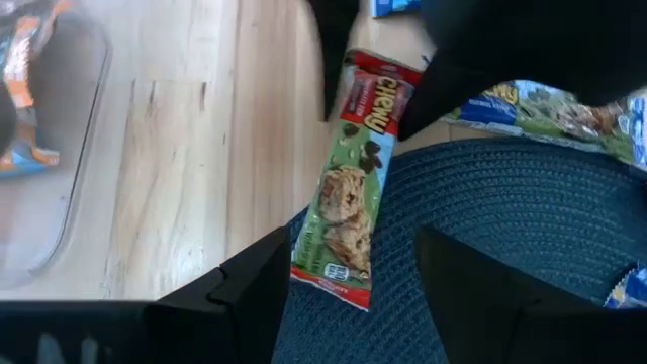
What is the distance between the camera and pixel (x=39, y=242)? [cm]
15.0 centimeters.
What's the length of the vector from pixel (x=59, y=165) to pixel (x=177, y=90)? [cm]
6.8 centimeters.
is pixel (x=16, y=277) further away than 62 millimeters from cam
Yes.
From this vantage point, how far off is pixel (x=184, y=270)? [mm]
154 millimeters.
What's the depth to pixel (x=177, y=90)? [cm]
17.6 centimeters.
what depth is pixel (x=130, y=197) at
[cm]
15.9 centimeters.
